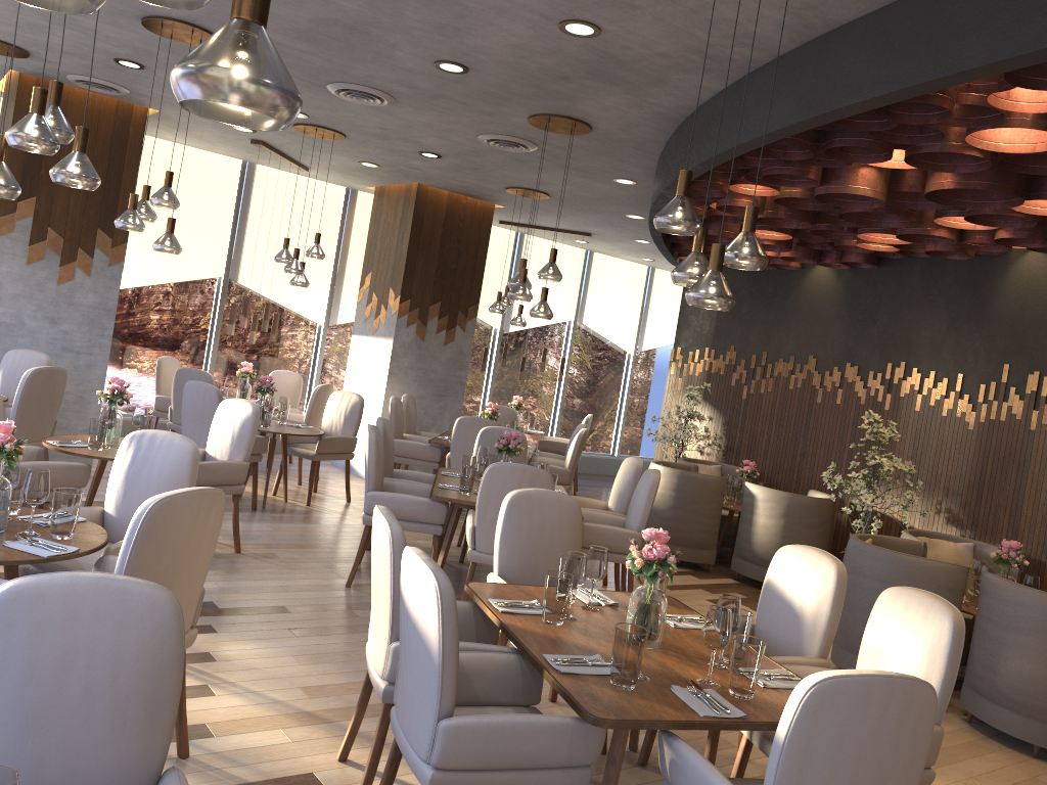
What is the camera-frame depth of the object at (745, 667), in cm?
283.5
